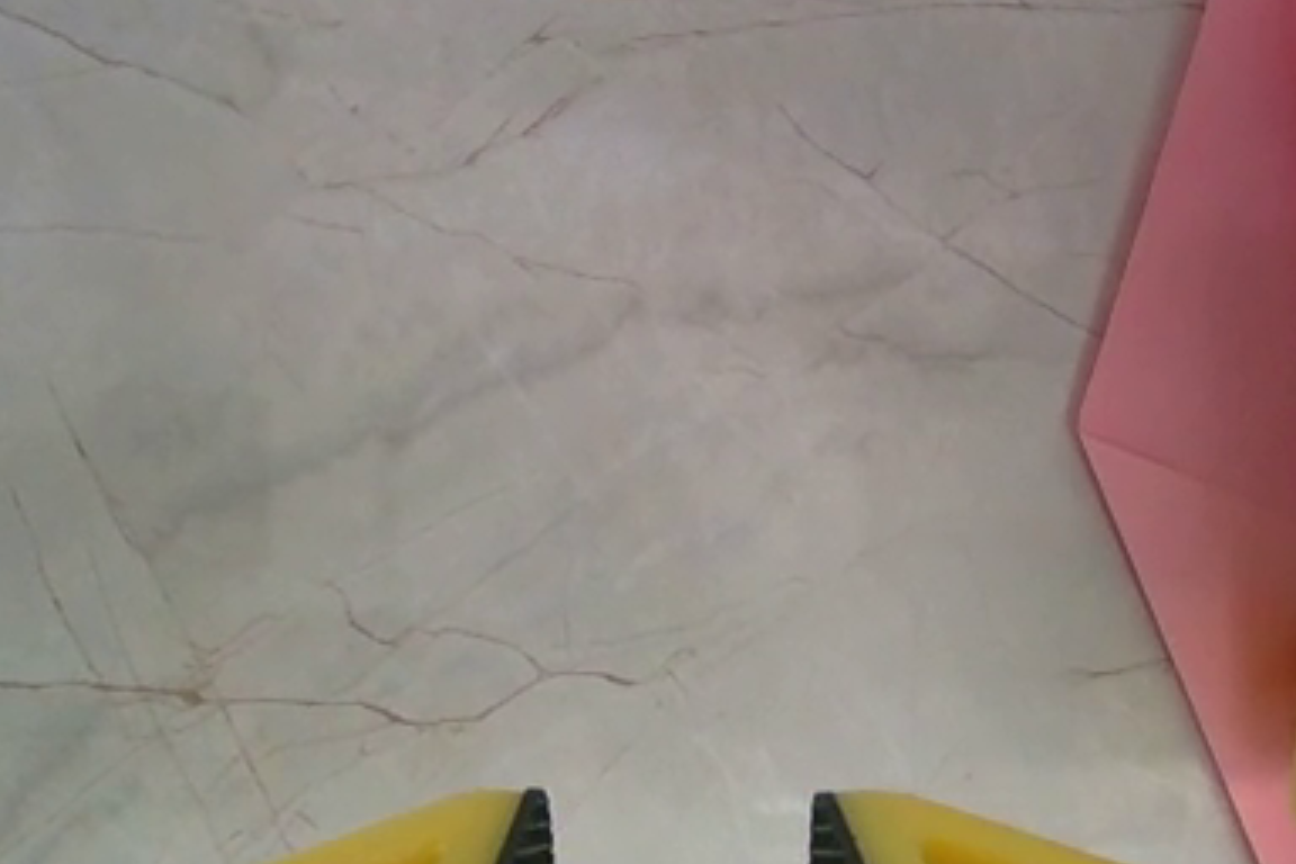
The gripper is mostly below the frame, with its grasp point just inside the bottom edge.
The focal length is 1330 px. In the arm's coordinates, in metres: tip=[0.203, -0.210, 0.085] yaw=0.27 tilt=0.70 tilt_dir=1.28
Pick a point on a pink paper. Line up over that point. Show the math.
Pink paper: pixel (1290, 440)
Where the gripper would land: (433, 726)
Error right in the picture: about 0.136 m
Error up in the picture: about 0.036 m
Picture right, in the arm's axes = (cos(yaw), sin(yaw)) = (cos(0.27), sin(0.27)) = (0.964, 0.267)
Picture up, in the arm's axes = (-sin(yaw), cos(yaw)) = (-0.267, 0.964)
Move = error right * picture right + error up * picture up = 0.136 * (0.964, 0.267) + 0.036 * (-0.267, 0.964) = (0.121, 0.071) m
Goal = tip + move = (0.203, -0.210) + (0.121, 0.071) = (0.324, -0.139) m
Distance to move = sqrt(0.121^2 + 0.071^2) = 0.140 m
Lined up to begin with (within 0.02 m)? 0.140 >= 0.02, so no
